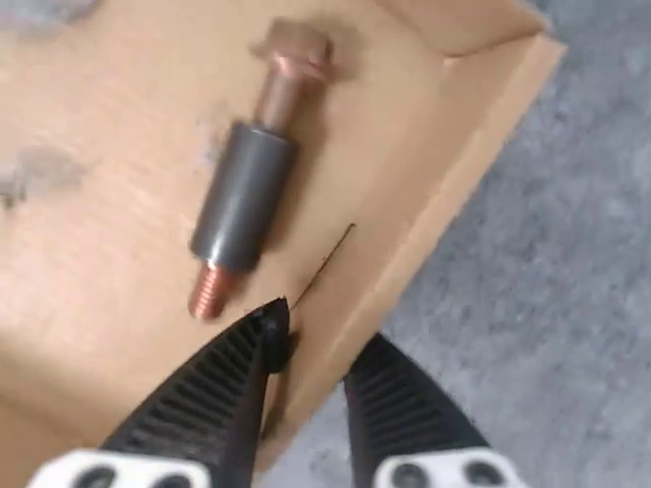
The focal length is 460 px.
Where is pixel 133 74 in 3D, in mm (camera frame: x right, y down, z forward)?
(-53, -47, 130)

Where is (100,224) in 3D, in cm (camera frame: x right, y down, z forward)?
(-6.9, -0.5, 14.2)

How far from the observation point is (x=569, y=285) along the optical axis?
0.155 meters

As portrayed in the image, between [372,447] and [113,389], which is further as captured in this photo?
[113,389]

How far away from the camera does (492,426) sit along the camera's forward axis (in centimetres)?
16.9

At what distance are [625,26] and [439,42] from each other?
0.178ft

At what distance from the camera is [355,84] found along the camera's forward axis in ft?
0.441

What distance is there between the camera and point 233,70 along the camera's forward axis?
131 millimetres

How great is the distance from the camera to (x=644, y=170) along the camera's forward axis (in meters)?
0.144

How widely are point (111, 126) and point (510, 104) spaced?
10.8cm

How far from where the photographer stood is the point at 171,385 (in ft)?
0.312

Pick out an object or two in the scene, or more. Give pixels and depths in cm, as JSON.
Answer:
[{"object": "dark sleeve", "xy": [244, 193], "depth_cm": 13.0}]

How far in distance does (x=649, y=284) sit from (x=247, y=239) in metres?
0.136

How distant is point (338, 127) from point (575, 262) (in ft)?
0.296

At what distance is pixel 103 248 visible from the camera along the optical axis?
14.5 centimetres

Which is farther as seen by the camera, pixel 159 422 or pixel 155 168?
pixel 155 168

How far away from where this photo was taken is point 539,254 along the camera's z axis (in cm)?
15.1
